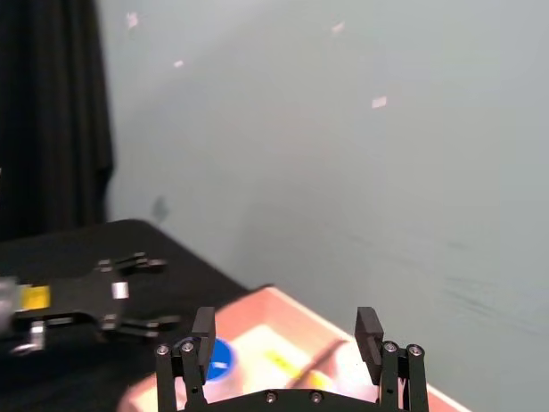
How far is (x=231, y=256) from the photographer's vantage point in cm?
68.1

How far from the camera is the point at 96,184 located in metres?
0.931

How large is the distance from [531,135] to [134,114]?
781mm

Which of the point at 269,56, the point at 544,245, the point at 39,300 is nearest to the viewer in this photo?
the point at 39,300

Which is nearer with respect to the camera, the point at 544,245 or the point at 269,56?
the point at 544,245

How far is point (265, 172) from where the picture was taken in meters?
0.587

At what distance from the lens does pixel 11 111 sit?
2.588ft

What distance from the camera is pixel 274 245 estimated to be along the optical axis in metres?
0.600

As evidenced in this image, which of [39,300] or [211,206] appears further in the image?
[211,206]

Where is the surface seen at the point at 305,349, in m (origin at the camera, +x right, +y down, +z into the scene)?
(0.034, 0.160, 0.391)

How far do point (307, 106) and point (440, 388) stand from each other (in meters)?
0.415

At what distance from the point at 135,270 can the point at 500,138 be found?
0.425 metres

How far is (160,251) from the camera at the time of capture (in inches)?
29.03

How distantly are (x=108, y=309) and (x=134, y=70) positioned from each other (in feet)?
2.092

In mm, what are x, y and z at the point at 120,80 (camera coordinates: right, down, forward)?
(-376, -307, 849)

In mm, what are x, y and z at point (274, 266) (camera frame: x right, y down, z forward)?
(-1, 104, 608)

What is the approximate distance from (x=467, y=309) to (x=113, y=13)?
93.6cm

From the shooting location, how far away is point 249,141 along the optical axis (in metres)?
0.597

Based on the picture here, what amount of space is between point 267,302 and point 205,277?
27.5cm

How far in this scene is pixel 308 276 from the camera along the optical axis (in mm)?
561

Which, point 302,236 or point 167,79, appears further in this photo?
point 167,79

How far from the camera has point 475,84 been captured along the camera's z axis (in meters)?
0.368

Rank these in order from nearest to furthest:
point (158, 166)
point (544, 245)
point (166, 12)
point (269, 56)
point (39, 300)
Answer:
point (39, 300) < point (544, 245) < point (269, 56) < point (166, 12) < point (158, 166)
